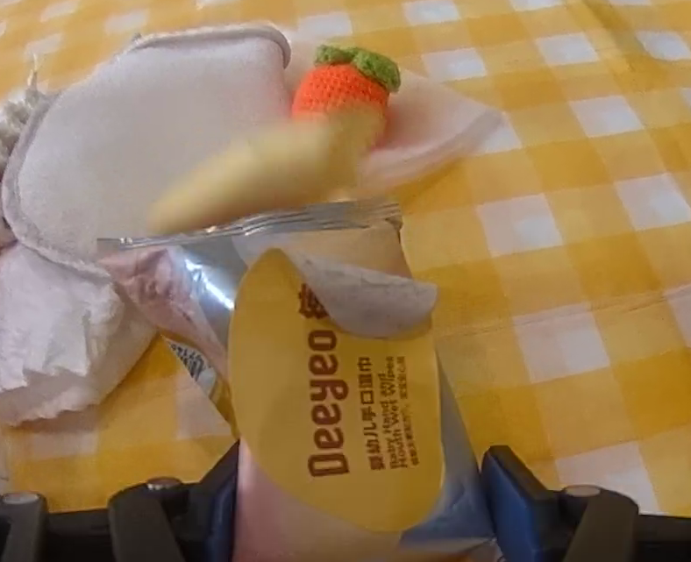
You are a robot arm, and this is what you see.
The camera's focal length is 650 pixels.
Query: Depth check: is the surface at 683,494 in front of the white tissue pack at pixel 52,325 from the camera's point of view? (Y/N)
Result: Y
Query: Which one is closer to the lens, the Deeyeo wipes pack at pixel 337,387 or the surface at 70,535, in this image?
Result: The surface at 70,535
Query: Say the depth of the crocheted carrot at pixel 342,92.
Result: About 258 mm
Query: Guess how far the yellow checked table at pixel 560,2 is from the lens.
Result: About 338 mm
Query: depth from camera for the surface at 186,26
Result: About 366 mm
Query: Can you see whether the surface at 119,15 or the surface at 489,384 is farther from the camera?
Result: The surface at 119,15
